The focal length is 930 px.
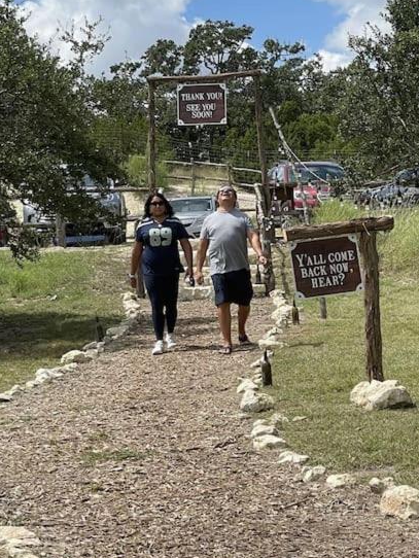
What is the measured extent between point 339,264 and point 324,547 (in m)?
3.12

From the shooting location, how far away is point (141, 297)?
48.4 ft

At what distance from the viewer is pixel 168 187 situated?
114 feet

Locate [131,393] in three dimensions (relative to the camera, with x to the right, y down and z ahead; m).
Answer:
(-0.66, 0.97, 7.89)

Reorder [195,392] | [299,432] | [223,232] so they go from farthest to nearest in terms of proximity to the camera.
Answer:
1. [223,232]
2. [195,392]
3. [299,432]

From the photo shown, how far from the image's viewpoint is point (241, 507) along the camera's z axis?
191 inches

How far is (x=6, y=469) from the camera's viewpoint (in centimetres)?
579

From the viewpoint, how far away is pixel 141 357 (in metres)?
9.70

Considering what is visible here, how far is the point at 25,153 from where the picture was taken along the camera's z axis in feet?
37.9

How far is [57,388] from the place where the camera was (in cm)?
834

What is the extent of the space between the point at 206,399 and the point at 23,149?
5.51m

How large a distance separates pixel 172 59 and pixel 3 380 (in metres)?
50.2

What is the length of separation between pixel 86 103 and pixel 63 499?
29.3 feet

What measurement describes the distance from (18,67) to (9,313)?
463 cm

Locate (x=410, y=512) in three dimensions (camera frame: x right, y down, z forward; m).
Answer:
(0.97, 1.13, 4.49)

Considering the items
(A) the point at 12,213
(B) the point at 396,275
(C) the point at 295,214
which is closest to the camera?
(A) the point at 12,213

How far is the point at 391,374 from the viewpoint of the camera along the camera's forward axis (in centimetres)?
772

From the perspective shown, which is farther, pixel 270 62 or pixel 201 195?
pixel 270 62

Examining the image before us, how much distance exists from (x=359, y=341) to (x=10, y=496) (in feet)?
16.6

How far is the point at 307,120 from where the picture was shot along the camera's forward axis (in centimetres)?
4118

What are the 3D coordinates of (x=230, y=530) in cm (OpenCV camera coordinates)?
(10, 122, 451)

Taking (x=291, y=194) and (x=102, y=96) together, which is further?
(x=291, y=194)

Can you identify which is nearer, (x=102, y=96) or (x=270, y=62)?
(x=102, y=96)
